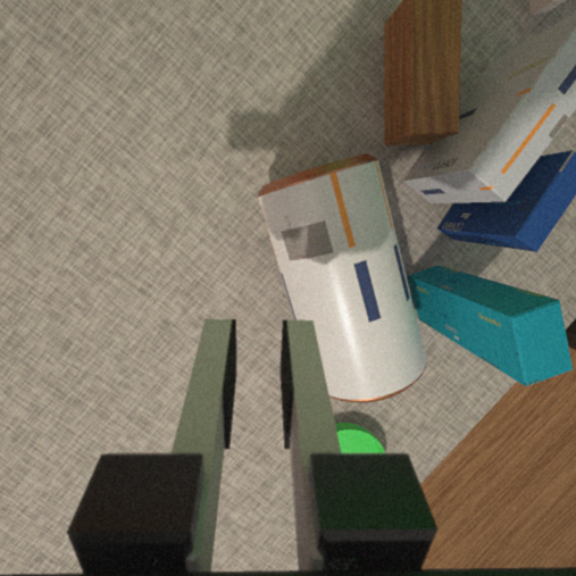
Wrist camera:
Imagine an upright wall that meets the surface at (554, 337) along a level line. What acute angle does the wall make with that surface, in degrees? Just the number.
90
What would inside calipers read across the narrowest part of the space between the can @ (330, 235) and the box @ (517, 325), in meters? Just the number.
0.017
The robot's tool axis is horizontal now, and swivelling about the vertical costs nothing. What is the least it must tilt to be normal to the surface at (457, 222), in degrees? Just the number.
0
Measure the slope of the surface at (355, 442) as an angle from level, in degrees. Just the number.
0
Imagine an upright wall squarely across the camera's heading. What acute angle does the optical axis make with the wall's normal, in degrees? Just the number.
75
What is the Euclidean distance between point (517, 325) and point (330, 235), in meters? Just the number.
0.086
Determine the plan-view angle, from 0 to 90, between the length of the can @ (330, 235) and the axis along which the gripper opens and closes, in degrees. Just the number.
72
